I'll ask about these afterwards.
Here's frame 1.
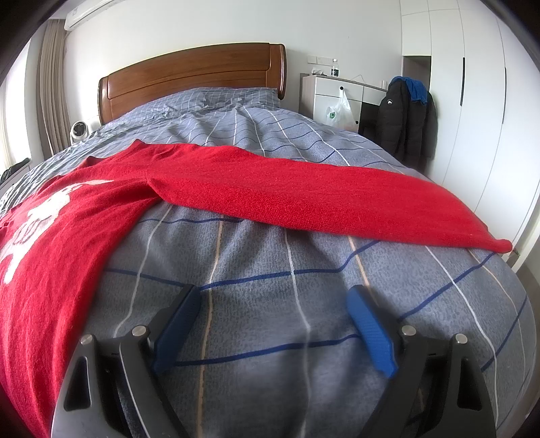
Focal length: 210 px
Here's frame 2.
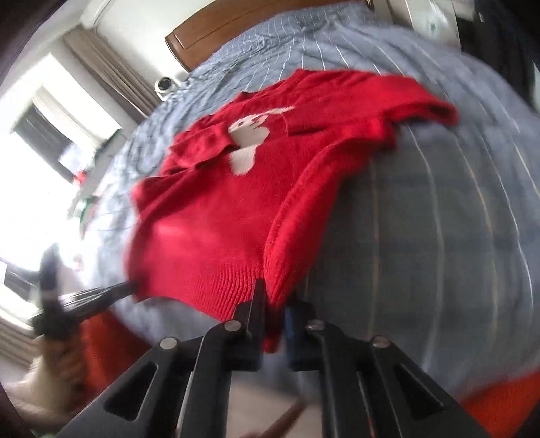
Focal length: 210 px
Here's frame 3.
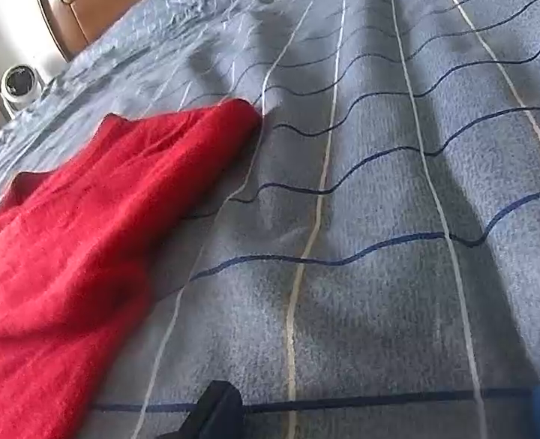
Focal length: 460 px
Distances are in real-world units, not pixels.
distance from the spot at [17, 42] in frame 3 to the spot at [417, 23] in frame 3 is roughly 240.5 centimeters
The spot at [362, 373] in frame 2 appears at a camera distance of 5.9 centimeters.
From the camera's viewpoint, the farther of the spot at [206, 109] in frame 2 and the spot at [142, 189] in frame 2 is the spot at [206, 109] in frame 2.
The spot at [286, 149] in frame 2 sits 20.4 centimeters from the camera.
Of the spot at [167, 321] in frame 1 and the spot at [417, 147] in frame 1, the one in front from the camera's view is the spot at [167, 321] in frame 1.
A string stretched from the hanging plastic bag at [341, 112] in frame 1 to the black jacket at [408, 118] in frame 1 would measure 60.1 centimeters.
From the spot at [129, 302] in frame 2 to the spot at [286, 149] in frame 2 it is 31.1 centimeters.
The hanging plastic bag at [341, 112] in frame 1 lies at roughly 136.8 centimeters from the camera.
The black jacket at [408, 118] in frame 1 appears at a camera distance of 125.4 centimeters.
